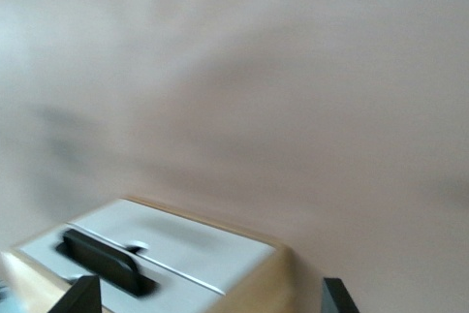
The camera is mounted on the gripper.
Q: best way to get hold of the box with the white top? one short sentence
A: Line the jaws up across the black bar on its top and close on that.
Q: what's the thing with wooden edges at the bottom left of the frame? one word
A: Box
Q: how far are the fingertips from the black handle @ 105,261 in cm? Just the number.
A: 30.5
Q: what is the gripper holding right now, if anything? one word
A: Nothing
